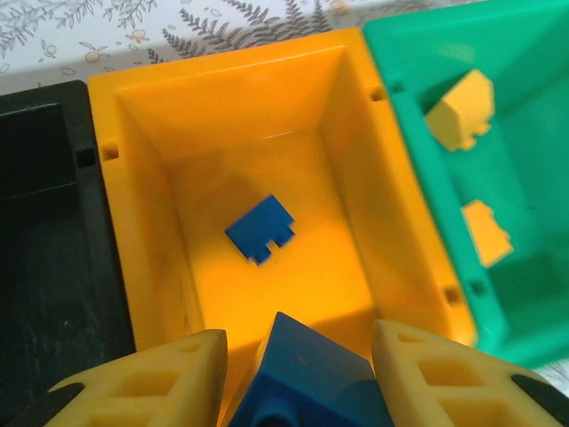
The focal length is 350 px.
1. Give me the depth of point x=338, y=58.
The camera is 157 mm from point x=338, y=58.
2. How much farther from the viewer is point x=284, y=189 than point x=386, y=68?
By about 63 mm.
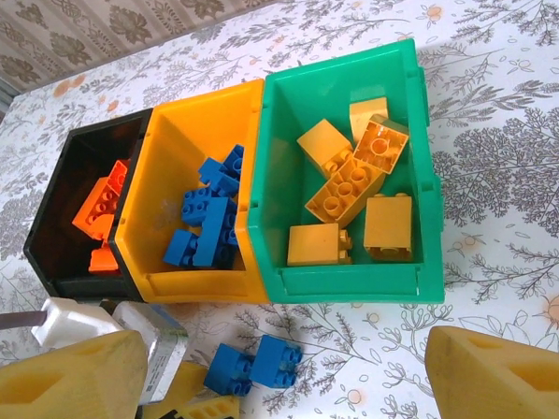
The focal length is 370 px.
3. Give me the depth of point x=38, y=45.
The camera is 640 mm from point x=38, y=45.
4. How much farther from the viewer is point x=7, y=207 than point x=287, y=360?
By about 287 mm.
